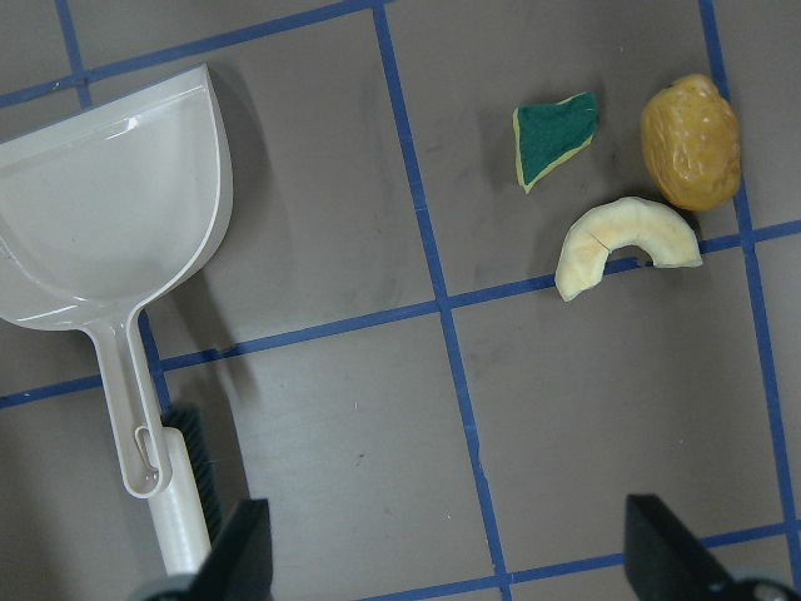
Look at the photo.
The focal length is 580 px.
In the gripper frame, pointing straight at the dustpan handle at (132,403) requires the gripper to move down.
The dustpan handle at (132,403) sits 32.0 centimetres from the gripper's fingertips.
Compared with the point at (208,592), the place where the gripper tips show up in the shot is higher.
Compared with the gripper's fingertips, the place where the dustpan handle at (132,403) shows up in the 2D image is higher.
